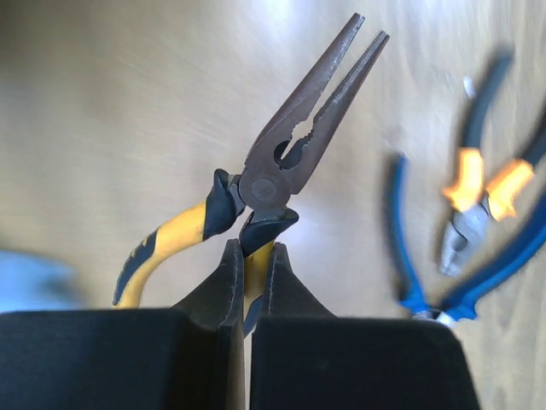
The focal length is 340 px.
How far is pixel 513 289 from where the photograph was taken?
0.23 m

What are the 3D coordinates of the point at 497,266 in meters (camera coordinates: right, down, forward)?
(0.152, 0.039, 0.225)

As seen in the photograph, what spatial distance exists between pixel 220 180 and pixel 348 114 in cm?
13.3

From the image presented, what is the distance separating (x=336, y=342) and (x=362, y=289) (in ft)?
0.76

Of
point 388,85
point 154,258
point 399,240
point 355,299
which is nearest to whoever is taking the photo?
point 154,258

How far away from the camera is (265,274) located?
0.11 meters

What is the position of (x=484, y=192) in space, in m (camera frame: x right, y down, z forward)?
(0.133, -0.010, 0.210)

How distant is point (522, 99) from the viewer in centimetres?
20.0

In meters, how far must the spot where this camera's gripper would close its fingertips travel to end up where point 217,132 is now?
0.11

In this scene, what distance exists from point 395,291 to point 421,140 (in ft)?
0.36

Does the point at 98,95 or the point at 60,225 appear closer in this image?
the point at 98,95

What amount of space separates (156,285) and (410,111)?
0.754ft

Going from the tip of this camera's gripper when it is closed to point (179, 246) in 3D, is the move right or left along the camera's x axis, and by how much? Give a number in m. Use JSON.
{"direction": "left", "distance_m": 0.026}

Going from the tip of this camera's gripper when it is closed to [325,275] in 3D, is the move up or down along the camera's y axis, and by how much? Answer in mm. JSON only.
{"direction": "down", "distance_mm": 31}

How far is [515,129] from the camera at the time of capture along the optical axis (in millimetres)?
205

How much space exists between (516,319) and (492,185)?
0.11 metres

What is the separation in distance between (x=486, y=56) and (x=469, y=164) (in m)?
0.06

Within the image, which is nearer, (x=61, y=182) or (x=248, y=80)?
(x=248, y=80)

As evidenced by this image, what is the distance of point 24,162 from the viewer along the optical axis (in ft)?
0.84

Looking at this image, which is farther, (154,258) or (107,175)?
(107,175)

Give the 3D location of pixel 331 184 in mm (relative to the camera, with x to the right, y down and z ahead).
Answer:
(39, -17, 230)

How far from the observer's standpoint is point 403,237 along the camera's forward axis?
231mm

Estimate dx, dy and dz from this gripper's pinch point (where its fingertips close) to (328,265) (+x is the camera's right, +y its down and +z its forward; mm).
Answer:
(46, 23, 99)

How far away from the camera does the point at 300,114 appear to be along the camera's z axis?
0.340ft

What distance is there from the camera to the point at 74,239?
27.0 cm

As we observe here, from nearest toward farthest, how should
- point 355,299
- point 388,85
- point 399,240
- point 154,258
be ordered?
point 154,258
point 388,85
point 399,240
point 355,299

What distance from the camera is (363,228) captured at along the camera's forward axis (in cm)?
23.6
